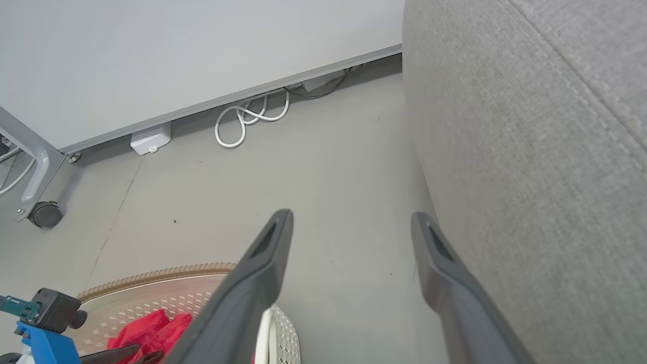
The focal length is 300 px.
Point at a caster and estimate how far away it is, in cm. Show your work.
Location: (43, 214)
Opposite edges: (37, 226), (55, 202)
Apparent span = √((55 − 37)² + (226 − 202)²) = 30 px
True span ≈ 6.6 cm
Distance from the camera = focal length × true span / apparent span = 300 × 6.6 / 30 = 66.0 cm
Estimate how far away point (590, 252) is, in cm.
10.2
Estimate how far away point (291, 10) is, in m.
0.55
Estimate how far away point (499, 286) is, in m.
0.16
